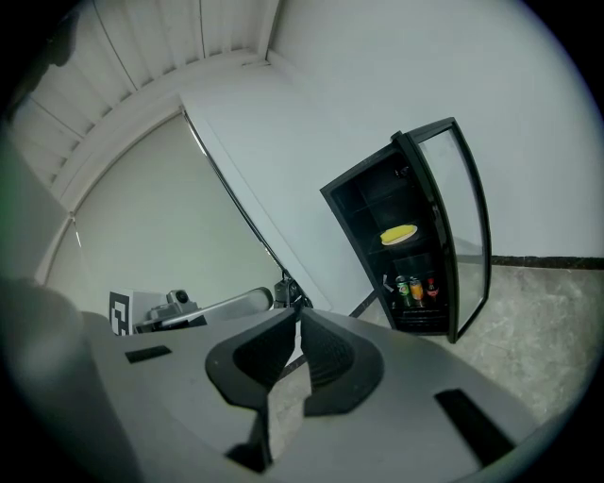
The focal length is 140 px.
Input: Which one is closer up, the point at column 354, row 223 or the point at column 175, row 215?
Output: The point at column 354, row 223
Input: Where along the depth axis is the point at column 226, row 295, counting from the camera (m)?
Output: 1.044 m
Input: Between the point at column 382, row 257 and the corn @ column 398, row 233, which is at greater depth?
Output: The point at column 382, row 257
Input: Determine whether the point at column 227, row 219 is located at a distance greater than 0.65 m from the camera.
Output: Yep
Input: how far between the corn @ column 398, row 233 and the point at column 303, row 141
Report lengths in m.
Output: 0.969 m
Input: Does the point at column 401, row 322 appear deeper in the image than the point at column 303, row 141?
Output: Nope
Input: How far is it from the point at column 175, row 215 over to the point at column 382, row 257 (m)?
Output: 1.541 m
